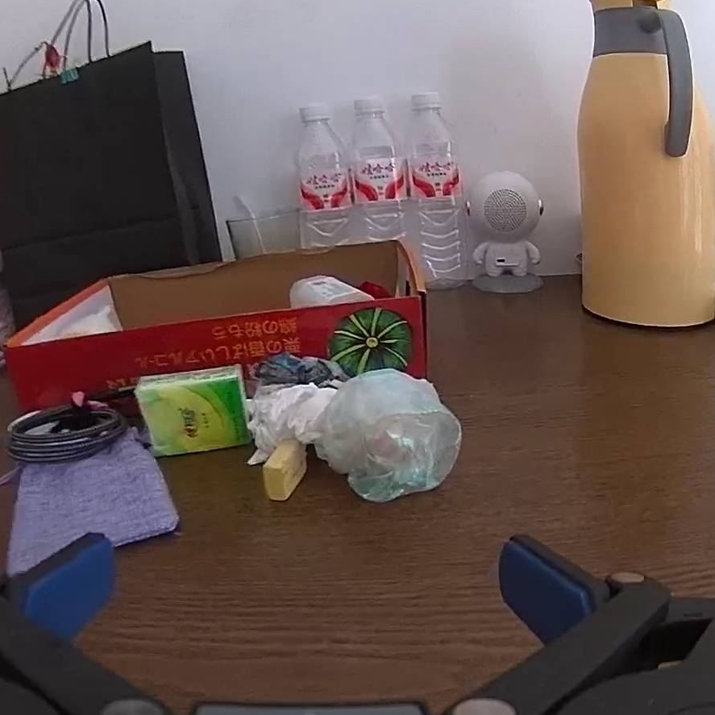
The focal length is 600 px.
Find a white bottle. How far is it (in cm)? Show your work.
Location: (319, 160)
Endpoints: (298, 176), (348, 173)
Size in the image = √((348 − 298)² + (176 − 173)²) = 50 px
True size ≈ 5.5 cm
Distance from the camera = focal length × true size ÷ size in the image = 600 × 5.5 ÷ 50 = 66.0 cm
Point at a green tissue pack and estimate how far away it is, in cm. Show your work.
Location: (189, 411)
Endpoints: (144, 417), (245, 404)
Size in the image = √((245 − 144)² + (417 − 404)²) = 102 px
True size ≈ 6.5 cm
Distance from the camera = focal length × true size ÷ size in the image = 600 × 6.5 ÷ 102 = 38.2 cm
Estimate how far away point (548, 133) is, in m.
0.62
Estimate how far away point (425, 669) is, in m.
0.20
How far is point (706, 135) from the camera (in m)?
0.40
